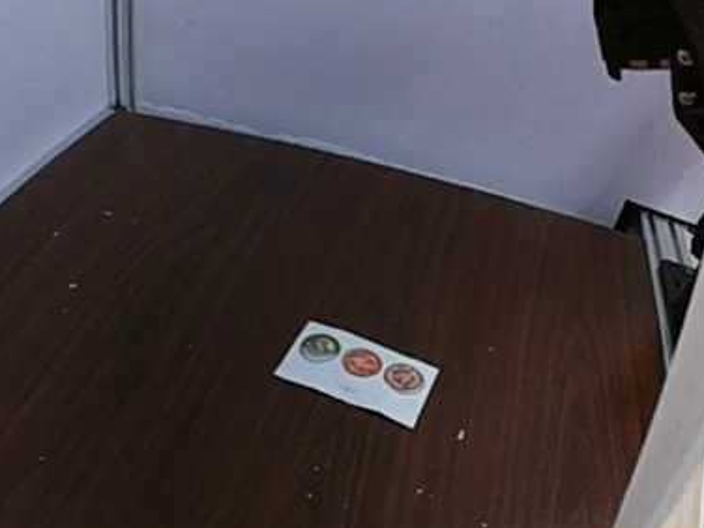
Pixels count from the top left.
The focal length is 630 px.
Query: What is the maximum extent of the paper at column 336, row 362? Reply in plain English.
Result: About 116 millimeters.
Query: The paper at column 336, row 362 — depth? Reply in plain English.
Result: Maybe 494 millimeters.
